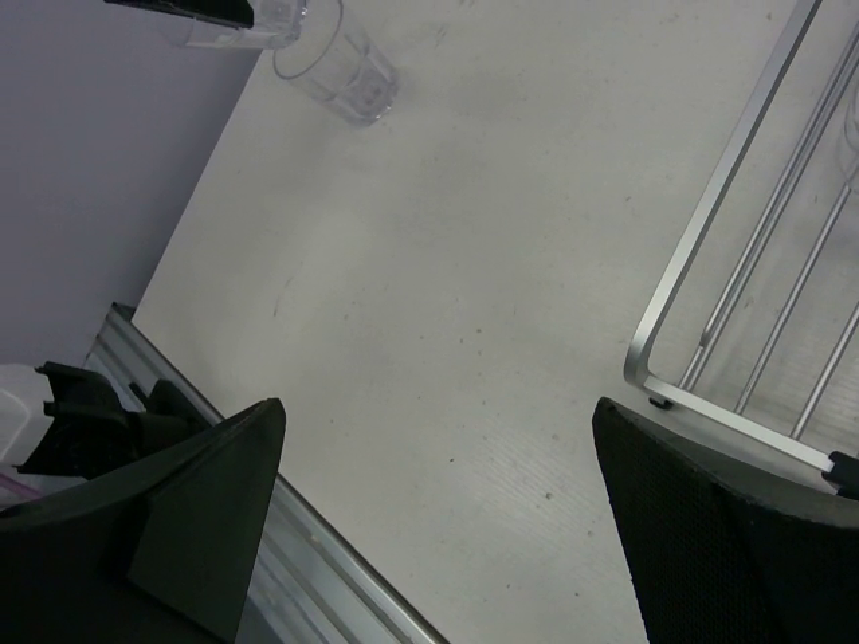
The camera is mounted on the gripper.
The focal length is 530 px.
[request] is the dish rack at column 839, row 468 on the gripper's right side
(yes/no)
[reply] Yes.
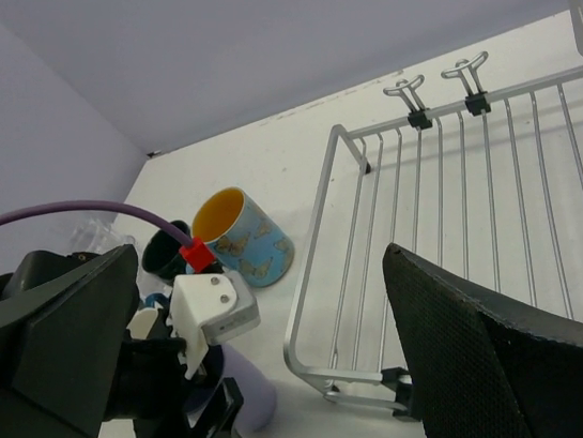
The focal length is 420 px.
[request] is the light blue mug at column 244, row 238 on the gripper's right side
(yes/no)
[reply] No.
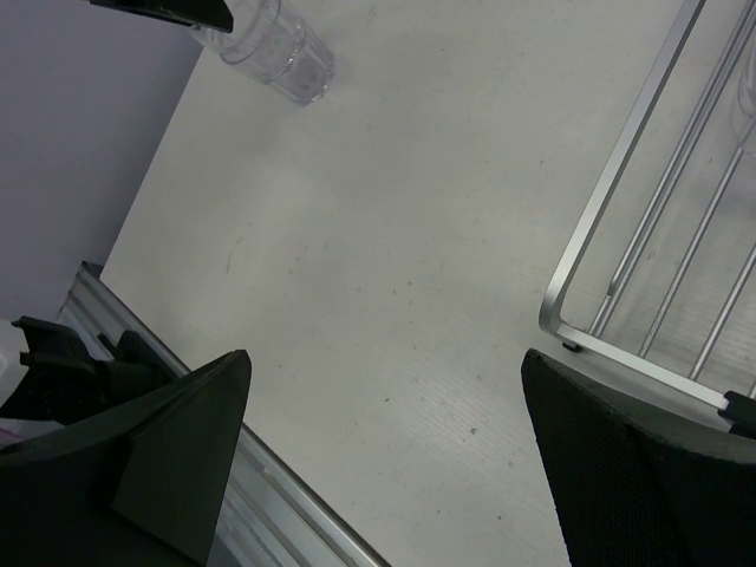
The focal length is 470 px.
[request] is the dish rack at column 673, row 319 on the gripper's right side
(yes/no)
[reply] Yes.
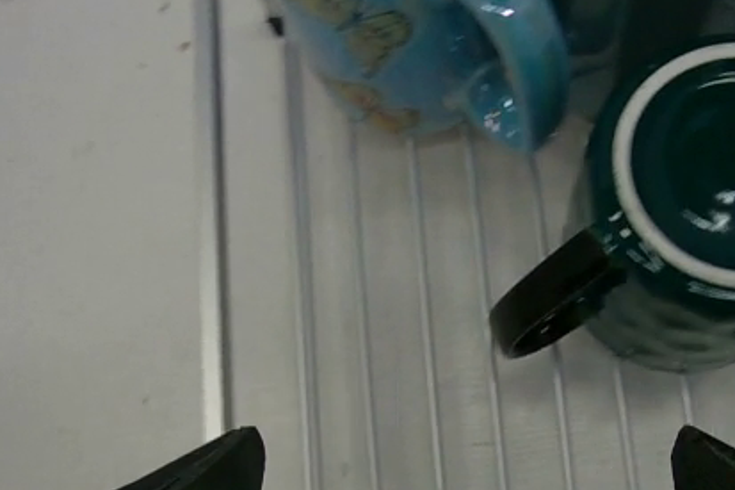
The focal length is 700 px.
[request] is the light blue mug at column 426, row 27 on the gripper's right side
(yes/no)
[reply] No.
